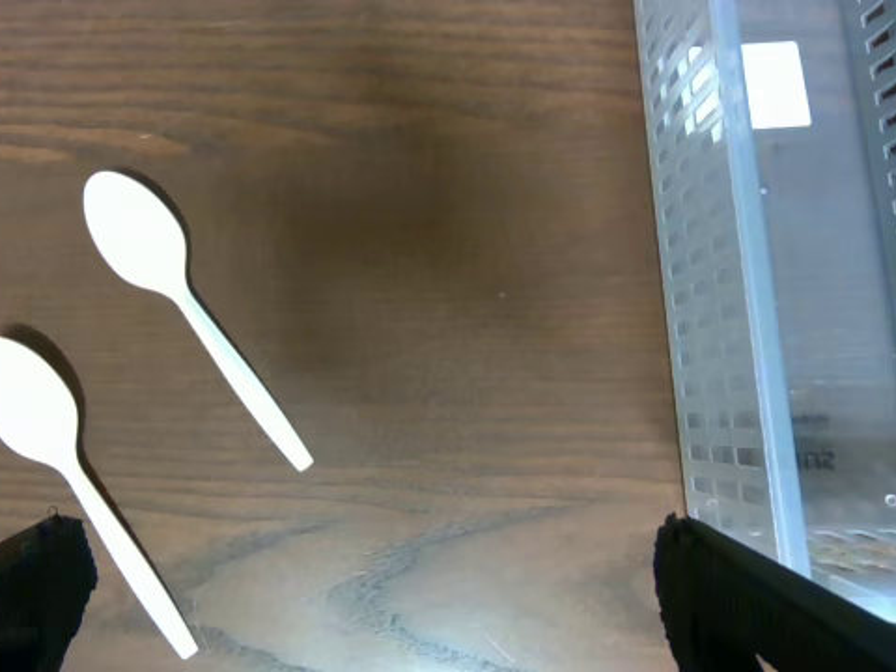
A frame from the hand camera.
### how far do the fingers have to go forward to get to the white spoon located at (133, 224)
Options: 13.3 cm | 8.2 cm | 35.2 cm | 21.7 cm
21.7 cm

### Robot, how far forward along the approach axis is the translucent perforated plastic basket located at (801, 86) from your fingertips?
Options: 51.0 cm | 25.1 cm
25.1 cm

### gripper to the translucent perforated plastic basket: go left or go right?
Options: right | left
right

### Is the white spoon located at (133, 224) leftward or rightward of the gripper?
Options: left | right
left

### Is it an upward or downward move in the gripper's image to point at the translucent perforated plastic basket?
Options: down | up
up

